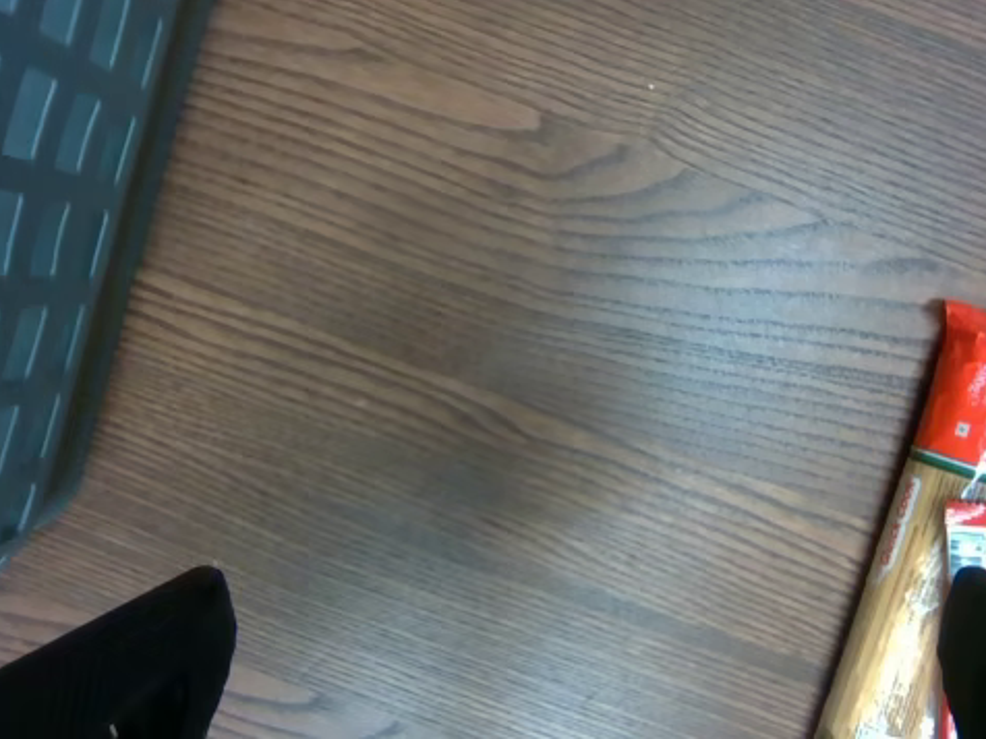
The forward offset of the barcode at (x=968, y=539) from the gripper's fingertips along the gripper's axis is 14 centimetres.
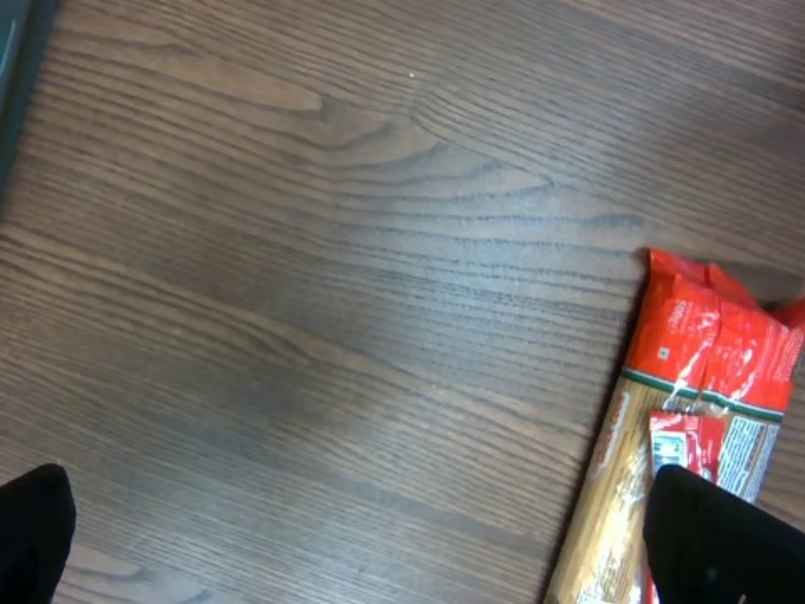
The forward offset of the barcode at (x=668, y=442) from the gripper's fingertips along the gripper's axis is 14 centimetres.
